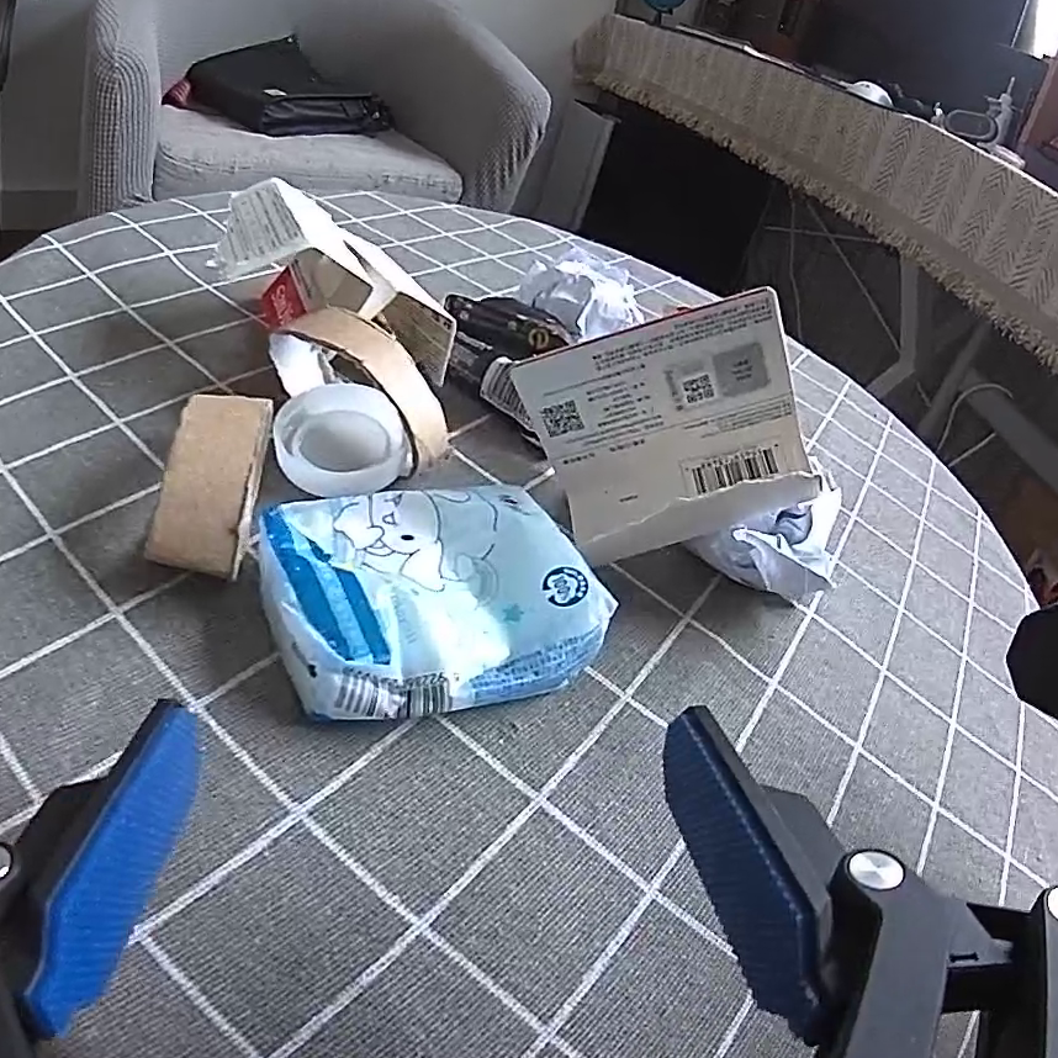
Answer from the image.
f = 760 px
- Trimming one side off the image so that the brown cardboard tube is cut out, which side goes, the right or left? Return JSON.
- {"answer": "left"}
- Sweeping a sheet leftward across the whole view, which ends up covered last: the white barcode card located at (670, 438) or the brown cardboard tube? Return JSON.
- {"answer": "the brown cardboard tube"}
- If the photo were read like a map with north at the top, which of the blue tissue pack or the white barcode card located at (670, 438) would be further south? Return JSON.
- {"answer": "the blue tissue pack"}
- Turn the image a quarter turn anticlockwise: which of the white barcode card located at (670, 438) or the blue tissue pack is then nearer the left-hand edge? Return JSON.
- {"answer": "the white barcode card"}
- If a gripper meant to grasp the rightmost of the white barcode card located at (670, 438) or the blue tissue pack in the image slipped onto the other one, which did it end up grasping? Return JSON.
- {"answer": "the blue tissue pack"}
